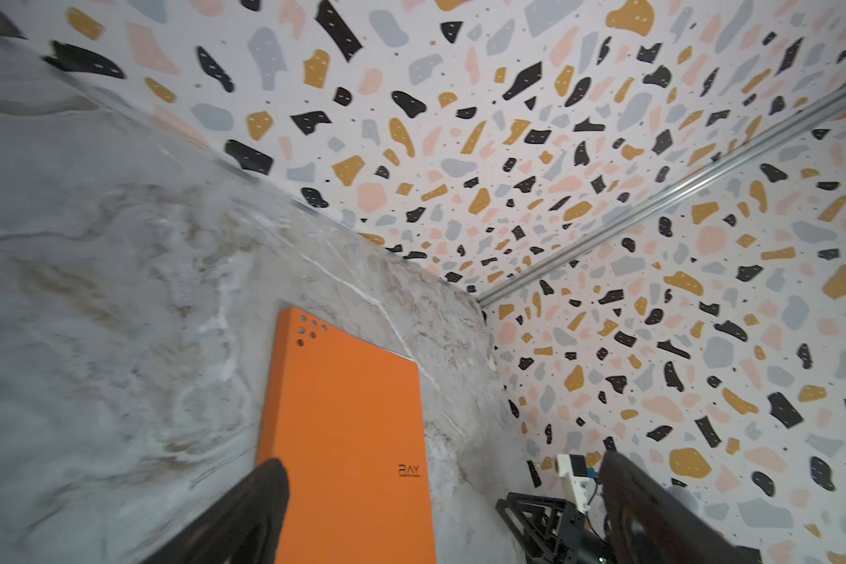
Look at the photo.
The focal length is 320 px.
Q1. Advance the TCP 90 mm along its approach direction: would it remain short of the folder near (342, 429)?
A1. yes

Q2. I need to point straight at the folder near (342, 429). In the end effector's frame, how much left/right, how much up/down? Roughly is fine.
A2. left 11 cm, down 19 cm

